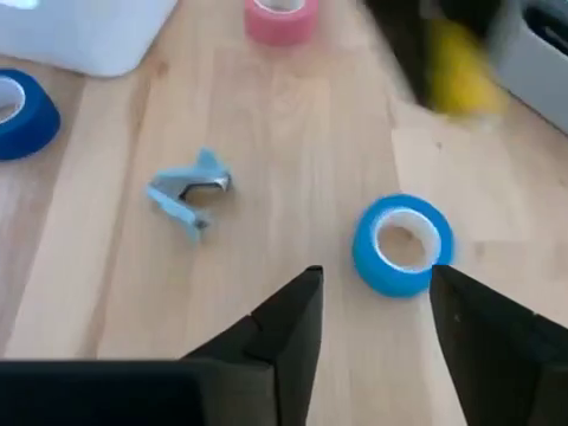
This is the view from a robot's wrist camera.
Query: Would moving the gripper ahead by 20 cm carry its fingertips past the blue tape roll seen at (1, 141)?
Result: yep
Query: Spatially speaking, is the gripper on the right-hand side of the blue tape roll?
Result: yep
